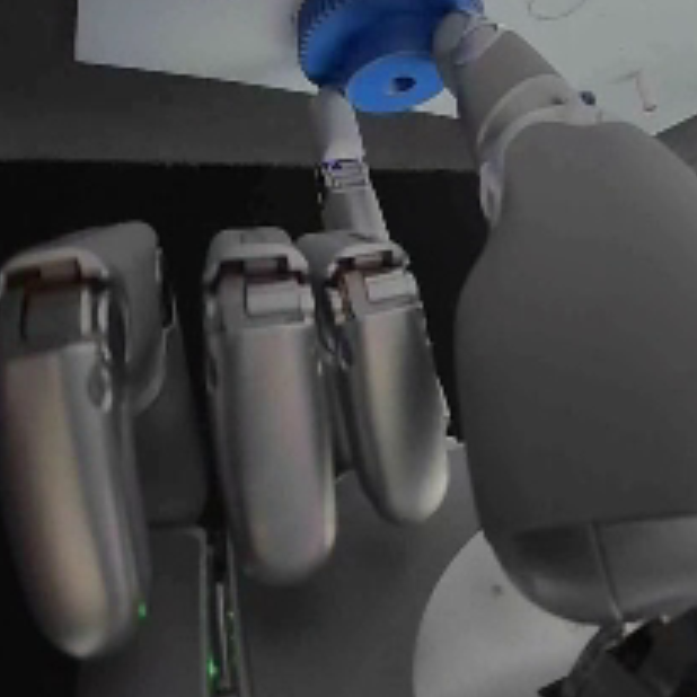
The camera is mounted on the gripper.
> Which has the larger distance to the camera, point [390, 52] or point [641, 79]?
point [641, 79]
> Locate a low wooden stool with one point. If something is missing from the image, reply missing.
missing
> depth of the gear
If something is missing from the image, reply missing.
11.3cm
> Taking depth into account, what's the distance between point [211, 123] and point [262, 59]?
5.7cm
